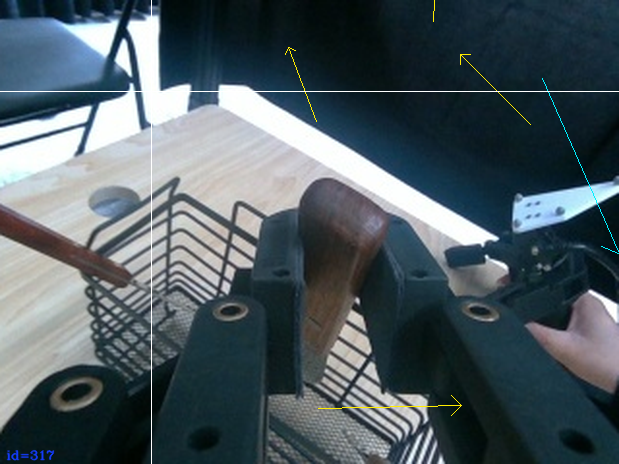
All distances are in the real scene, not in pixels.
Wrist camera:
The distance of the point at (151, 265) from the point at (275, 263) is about 32 centimetres.
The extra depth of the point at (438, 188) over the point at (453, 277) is 86 centimetres.
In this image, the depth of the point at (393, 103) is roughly 130 centimetres.
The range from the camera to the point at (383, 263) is 9 centimetres.
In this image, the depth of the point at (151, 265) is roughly 37 centimetres.
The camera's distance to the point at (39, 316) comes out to 32 centimetres.
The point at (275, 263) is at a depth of 8 centimetres.
